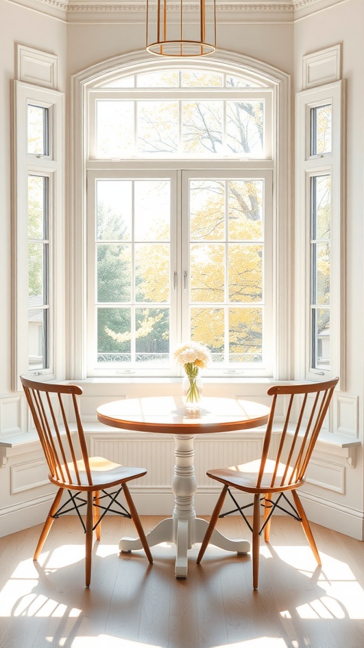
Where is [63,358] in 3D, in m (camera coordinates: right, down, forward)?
(-0.81, 0.24, 4.54)

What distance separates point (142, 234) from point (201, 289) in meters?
0.56

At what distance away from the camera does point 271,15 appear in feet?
14.6

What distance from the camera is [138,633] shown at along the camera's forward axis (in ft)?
9.20

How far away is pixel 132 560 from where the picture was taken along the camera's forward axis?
3594 millimetres

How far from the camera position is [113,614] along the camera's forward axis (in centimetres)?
297

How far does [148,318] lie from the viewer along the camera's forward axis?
4.66 metres

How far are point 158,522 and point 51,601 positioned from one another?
3.99 ft

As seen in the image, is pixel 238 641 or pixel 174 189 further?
pixel 174 189

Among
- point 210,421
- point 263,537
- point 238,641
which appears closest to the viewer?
point 238,641

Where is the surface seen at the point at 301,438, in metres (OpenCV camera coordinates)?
(0.78, 0.74, 4.32)

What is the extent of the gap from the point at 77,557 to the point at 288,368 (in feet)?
6.10

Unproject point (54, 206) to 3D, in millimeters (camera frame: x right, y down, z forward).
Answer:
(-849, -783, 4425)

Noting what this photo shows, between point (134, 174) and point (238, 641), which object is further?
point (134, 174)

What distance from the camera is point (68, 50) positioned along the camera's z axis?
14.7 feet

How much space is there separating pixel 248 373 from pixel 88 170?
1.78 metres

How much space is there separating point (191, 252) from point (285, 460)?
1548 millimetres

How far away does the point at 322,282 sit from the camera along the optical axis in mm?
4374

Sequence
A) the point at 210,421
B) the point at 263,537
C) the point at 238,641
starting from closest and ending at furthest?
1. the point at 238,641
2. the point at 210,421
3. the point at 263,537

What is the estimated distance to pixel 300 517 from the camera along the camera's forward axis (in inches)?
137

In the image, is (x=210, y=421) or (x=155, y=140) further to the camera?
(x=155, y=140)

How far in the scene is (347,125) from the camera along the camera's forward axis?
13.4 feet

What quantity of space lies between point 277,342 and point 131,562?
1766 mm
